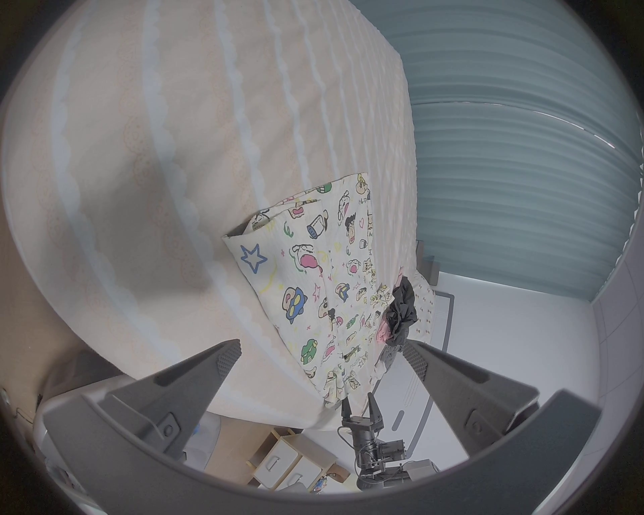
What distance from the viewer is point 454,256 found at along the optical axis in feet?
5.078

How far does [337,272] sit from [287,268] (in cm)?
15.3

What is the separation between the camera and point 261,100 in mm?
140

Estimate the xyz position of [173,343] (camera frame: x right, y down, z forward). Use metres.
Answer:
(-0.131, 0.076, 0.116)

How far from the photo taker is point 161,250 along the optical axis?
104mm

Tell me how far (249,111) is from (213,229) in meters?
0.122

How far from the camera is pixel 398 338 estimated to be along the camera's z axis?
75.5cm

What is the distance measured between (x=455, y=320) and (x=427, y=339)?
391mm

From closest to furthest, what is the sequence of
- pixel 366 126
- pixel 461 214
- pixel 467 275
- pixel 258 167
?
pixel 258 167 → pixel 366 126 → pixel 461 214 → pixel 467 275

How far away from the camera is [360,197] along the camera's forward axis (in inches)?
13.95

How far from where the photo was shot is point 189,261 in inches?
4.87

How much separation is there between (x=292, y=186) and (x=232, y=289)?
0.457 feet

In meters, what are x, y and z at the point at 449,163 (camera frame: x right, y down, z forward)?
(0.975, -0.719, 1.037)

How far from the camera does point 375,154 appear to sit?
404 millimetres

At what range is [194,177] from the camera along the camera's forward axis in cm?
11.3

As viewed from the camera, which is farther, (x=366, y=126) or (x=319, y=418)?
(x=319, y=418)

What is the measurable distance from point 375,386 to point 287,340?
125.0 centimetres

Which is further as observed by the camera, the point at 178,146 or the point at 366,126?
the point at 366,126

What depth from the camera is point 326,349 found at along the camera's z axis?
321mm

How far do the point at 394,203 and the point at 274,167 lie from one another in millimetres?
554

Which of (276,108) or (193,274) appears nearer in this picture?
(193,274)

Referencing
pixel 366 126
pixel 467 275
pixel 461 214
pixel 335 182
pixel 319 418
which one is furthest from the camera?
pixel 467 275

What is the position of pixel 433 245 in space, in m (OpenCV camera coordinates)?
(1.184, -0.123, 1.642)
